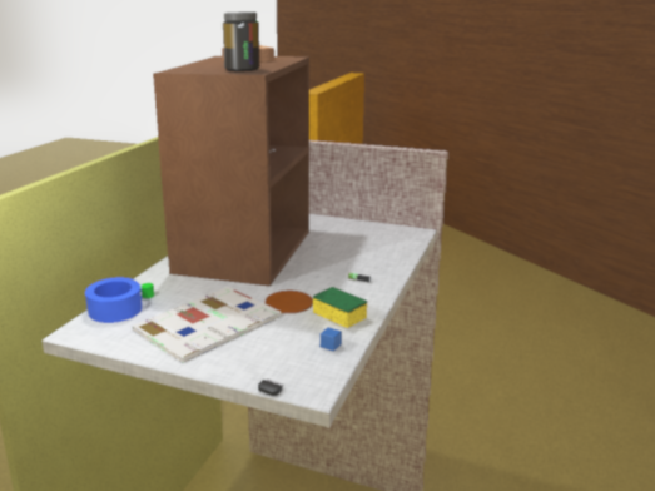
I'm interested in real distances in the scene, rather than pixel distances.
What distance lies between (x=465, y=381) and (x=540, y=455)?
18.25 inches

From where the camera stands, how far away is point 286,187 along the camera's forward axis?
5.540 ft

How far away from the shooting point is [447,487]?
2.17 m

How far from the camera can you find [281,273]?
1494mm

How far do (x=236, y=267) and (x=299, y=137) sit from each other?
0.40 meters

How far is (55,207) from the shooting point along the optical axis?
1360 mm

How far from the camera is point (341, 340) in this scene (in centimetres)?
120.5

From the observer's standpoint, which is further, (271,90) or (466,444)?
(466,444)

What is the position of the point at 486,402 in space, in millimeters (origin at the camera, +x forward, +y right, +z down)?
(2600, 606, 603)

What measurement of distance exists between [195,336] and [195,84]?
505mm

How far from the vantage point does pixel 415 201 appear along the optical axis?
1756 millimetres

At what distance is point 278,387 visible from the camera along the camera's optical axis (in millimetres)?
1063

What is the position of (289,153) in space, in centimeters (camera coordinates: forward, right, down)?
(157.8, -9.2, -22.4)

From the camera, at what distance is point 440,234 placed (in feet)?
5.79

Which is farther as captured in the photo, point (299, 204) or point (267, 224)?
point (299, 204)

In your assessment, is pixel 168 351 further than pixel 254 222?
No

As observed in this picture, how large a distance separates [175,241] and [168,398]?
0.69m
